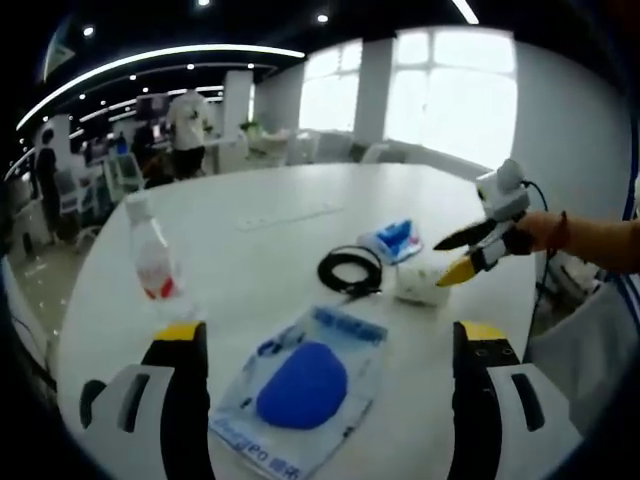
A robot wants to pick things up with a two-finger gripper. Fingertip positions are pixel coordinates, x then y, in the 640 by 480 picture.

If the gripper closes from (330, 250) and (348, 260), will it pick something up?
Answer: Yes

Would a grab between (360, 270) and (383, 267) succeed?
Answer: Yes

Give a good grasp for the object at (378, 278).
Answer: [[355, 270], [386, 265]]

